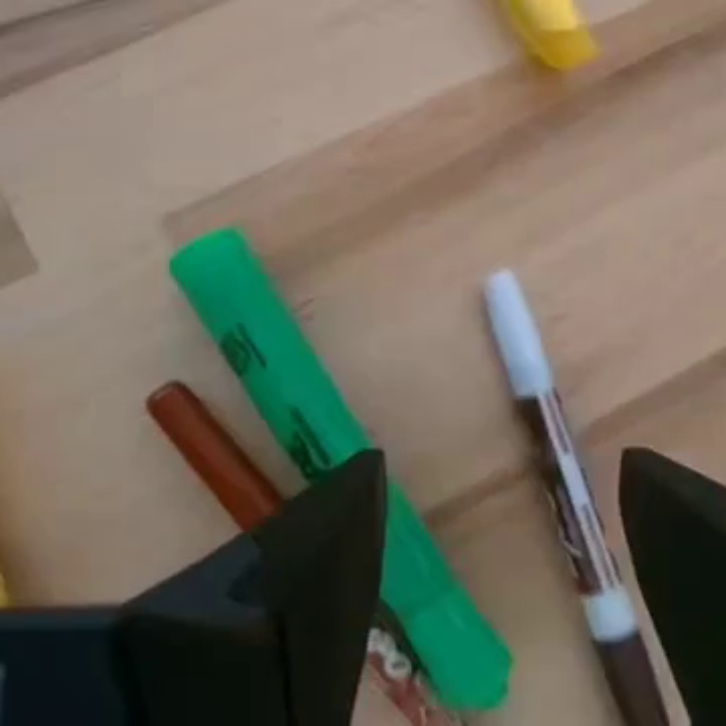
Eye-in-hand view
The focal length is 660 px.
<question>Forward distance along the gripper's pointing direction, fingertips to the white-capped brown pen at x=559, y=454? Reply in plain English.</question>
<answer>The approach depth from the fingertips to the white-capped brown pen at x=559, y=454 is about 44 mm.</answer>
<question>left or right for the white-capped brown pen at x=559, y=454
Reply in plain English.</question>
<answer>With the gripper as reference, the white-capped brown pen at x=559, y=454 sits to the right.</answer>
